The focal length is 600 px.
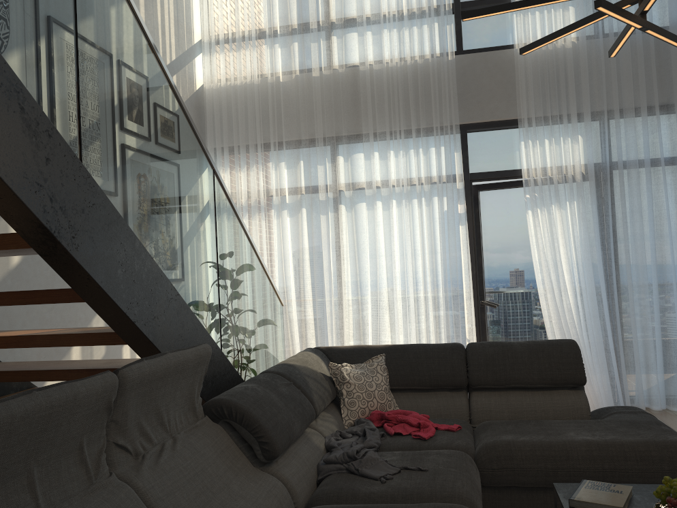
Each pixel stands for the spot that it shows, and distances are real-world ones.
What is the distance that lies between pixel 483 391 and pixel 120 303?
2246 millimetres

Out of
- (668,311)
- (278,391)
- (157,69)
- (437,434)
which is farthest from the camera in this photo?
(668,311)

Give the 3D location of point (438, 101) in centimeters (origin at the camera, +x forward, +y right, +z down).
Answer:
(520, 86, -132)

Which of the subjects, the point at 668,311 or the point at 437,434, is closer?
the point at 437,434

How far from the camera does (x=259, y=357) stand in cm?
342

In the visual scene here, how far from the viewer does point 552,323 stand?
4.81 m

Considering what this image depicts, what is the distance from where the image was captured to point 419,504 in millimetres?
2081

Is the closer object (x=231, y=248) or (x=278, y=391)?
(x=278, y=391)

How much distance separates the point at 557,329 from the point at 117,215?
3.77 m

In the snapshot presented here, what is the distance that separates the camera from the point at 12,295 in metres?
2.09

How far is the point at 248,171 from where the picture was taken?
551 centimetres

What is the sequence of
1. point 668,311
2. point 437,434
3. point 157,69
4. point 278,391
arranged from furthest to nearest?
point 668,311, point 437,434, point 278,391, point 157,69

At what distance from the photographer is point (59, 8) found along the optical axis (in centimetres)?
182

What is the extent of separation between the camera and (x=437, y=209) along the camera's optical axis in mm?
5302

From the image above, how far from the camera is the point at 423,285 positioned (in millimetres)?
5149

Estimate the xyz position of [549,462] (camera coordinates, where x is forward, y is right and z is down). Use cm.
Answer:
(267, 94, 93)

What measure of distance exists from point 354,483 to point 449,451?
0.52m

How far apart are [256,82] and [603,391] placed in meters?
3.93

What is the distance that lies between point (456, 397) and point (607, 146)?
268 cm

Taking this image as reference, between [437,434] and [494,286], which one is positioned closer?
[437,434]

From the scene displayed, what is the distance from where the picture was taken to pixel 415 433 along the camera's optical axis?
293 cm

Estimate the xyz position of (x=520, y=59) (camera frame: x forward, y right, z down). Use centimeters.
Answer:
(504, 152, -162)

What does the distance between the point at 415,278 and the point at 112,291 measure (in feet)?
11.9
